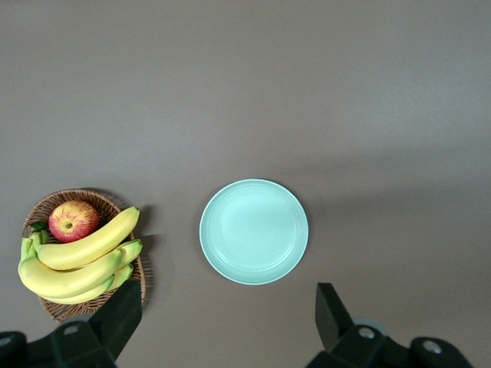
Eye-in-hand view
**Looking at the pale mint-green plate, how wide is it? Tell me briefly.**
The pale mint-green plate: about 20.1 cm.

**Measure the pale mint-green plate at pixel (255, 225) to the brown wicker basket at pixel (106, 207), straight line. Tell me briefly.**
27.3 cm

**Looking at this photo, what's the depth of the brown wicker basket? Tell me briefly.**
Estimated at 53.4 cm.

